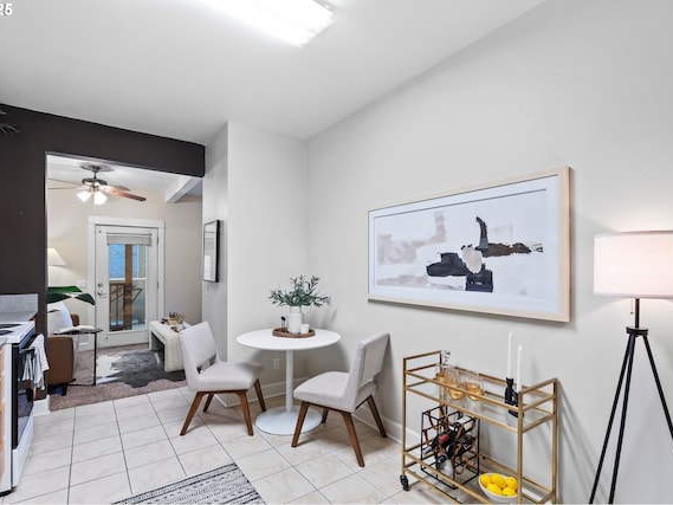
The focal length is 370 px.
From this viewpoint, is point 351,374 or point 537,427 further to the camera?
point 351,374

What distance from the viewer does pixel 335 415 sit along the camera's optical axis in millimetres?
3160

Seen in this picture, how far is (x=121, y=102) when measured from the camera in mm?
2967

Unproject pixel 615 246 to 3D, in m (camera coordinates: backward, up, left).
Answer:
(-1.39, 0.02, -1.05)

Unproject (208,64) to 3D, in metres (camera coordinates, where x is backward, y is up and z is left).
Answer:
(-2.45, 1.24, 0.84)

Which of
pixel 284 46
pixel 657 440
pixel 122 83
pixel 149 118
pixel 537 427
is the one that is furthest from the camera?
pixel 149 118

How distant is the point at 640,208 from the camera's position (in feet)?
5.09

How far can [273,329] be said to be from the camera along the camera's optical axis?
3389 mm

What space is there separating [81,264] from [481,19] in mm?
6201

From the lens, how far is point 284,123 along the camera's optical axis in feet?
11.3

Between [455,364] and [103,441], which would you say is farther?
[103,441]

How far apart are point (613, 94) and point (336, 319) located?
248cm

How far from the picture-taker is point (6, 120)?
9.90ft

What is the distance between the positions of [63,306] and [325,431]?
163 inches

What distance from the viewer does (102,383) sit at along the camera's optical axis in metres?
4.02

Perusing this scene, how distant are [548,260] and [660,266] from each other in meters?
0.53

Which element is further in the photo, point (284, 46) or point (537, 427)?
point (284, 46)

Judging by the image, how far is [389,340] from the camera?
9.06ft

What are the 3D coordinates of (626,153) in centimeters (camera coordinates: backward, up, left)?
(-159, 43, -125)

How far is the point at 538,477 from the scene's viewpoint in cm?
187

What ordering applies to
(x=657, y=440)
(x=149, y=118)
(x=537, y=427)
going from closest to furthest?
(x=657, y=440) < (x=537, y=427) < (x=149, y=118)

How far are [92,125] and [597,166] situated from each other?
153 inches

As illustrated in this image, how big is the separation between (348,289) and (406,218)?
0.91 metres
